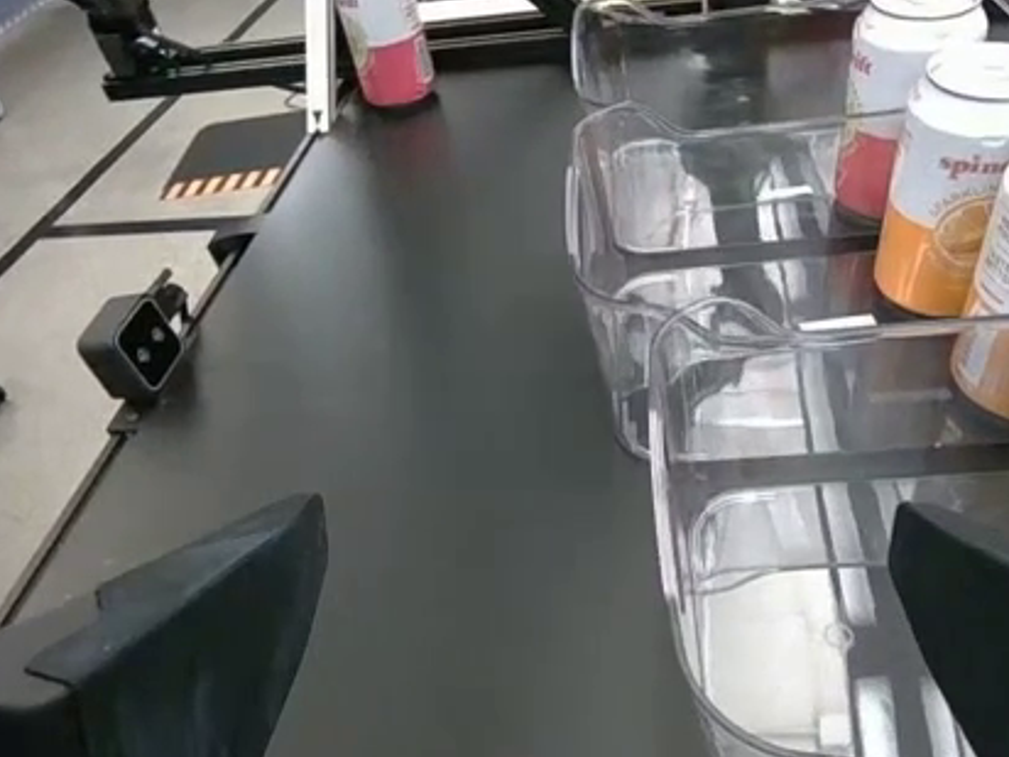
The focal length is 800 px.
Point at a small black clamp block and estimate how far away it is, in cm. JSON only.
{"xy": [133, 341], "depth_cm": 44.9}
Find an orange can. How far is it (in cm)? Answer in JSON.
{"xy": [988, 101], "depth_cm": 33.6}
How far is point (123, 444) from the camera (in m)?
0.45
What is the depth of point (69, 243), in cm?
235.0
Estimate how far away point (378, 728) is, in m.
0.30
